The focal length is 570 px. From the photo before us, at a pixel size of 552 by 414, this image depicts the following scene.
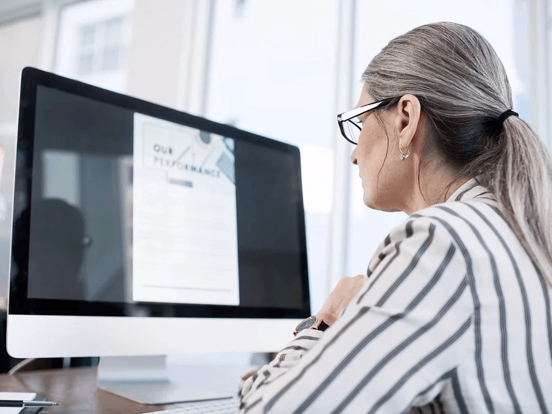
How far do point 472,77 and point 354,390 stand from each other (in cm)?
51

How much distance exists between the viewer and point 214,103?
139 inches

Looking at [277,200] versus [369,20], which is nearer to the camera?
[277,200]

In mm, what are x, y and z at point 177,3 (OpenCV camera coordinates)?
(-606, -1256, 3497)

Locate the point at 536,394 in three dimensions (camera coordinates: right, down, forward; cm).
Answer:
(27, 20, 60)

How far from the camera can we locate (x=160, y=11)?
3530mm

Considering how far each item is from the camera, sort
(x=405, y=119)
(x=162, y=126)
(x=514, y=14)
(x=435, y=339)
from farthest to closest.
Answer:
1. (x=514, y=14)
2. (x=162, y=126)
3. (x=405, y=119)
4. (x=435, y=339)

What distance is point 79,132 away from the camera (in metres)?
1.01

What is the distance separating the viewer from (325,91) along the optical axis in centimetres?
316

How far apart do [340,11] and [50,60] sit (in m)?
2.51

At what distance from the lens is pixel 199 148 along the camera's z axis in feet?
3.82

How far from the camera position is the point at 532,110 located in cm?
247

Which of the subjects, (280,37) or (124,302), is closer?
(124,302)

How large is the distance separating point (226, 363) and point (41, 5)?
4.00 metres

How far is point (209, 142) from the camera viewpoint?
119 centimetres

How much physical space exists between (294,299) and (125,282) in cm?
41

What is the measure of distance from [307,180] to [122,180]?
1952mm

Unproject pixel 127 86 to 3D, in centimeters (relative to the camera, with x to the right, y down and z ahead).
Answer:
(-92, -75, 350)

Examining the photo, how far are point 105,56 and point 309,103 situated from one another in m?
1.92

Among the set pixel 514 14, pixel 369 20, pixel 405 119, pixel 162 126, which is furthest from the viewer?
pixel 369 20

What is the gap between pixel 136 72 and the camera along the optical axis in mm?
3494

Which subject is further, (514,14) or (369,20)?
(369,20)

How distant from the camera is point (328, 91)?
3.16m
